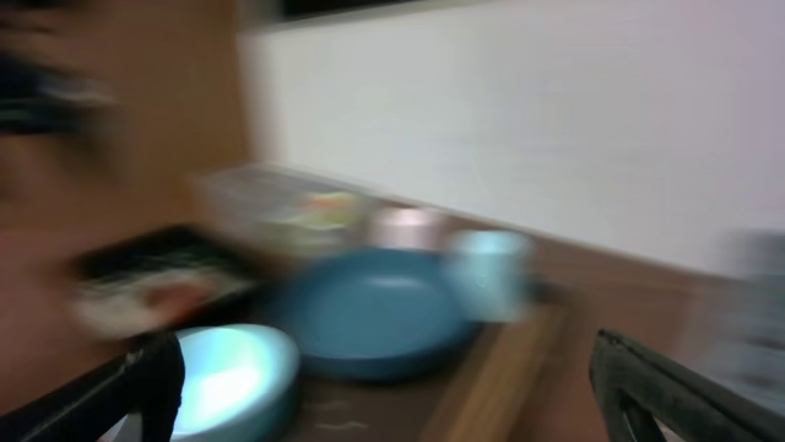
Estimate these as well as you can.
Relative to the gripper, how far over to the left or right is the light blue cup at [241, 357]? Give it in meters. Leave out the unit. Use signs: + is right.

-0.135

Tell me how much farther the gripper must advance to line up with the light blue cup at [241, 357]. Give it in meters. Leave out the unit.

0.202

